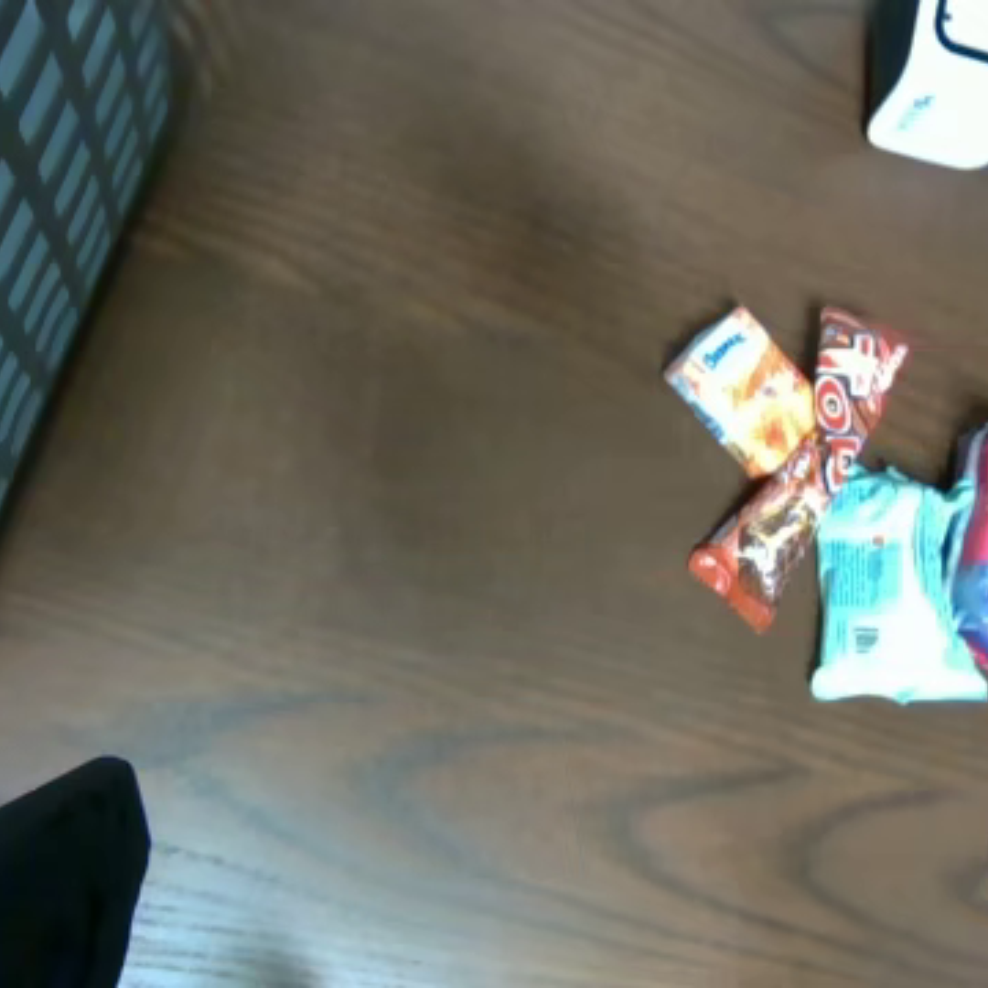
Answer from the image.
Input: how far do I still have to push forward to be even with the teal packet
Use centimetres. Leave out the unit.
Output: 28.5
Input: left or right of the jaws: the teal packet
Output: right
